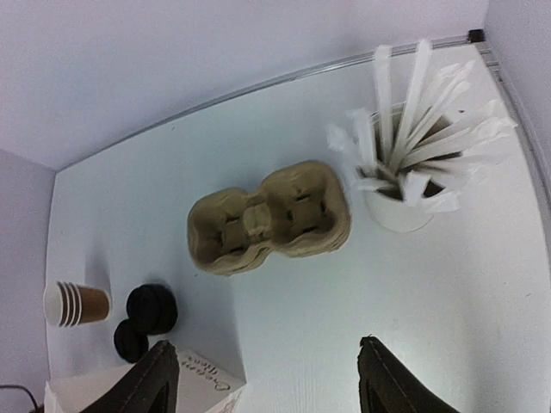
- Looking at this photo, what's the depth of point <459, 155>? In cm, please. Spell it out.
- twenty centimetres
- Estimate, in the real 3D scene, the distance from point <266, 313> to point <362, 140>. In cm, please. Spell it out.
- thirty centimetres
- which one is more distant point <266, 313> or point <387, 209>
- point <266, 313>
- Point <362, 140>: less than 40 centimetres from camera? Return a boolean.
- true
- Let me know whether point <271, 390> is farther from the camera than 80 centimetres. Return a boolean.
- false
